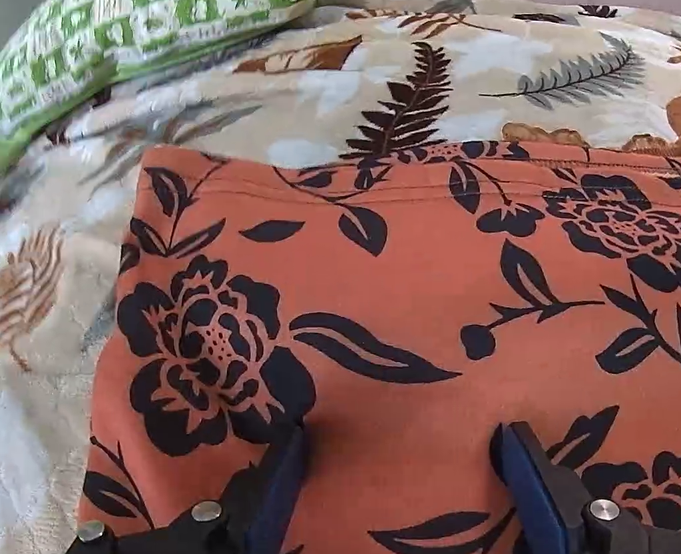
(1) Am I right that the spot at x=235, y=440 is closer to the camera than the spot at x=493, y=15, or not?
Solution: Yes
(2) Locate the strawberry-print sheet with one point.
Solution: Strawberry-print sheet not found
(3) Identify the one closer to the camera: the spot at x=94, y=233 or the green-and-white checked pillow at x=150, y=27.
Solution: The spot at x=94, y=233
